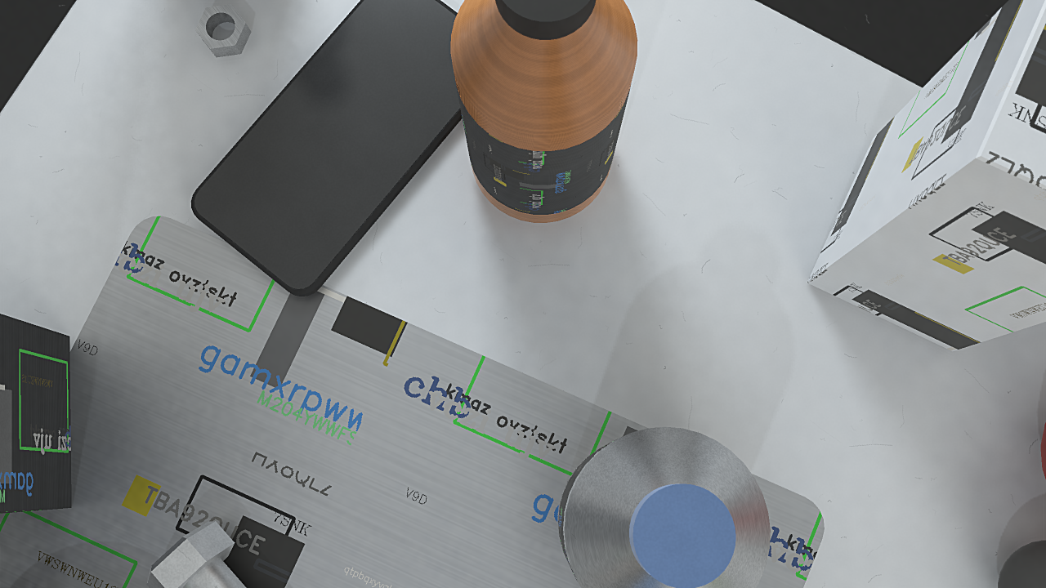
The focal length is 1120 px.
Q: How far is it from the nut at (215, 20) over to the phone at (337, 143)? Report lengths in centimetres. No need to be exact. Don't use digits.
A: Eight centimetres
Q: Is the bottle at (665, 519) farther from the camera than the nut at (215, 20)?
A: No
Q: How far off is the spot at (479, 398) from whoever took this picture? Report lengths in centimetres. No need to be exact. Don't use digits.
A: Forty-seven centimetres
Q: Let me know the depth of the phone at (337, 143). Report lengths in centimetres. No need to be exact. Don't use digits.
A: Forty-eight centimetres
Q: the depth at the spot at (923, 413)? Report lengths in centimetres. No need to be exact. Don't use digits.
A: Forty-seven centimetres
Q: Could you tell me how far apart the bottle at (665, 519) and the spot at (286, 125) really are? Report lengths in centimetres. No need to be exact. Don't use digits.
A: Twenty-five centimetres
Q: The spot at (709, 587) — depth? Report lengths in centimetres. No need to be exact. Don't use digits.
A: Thirty-five centimetres
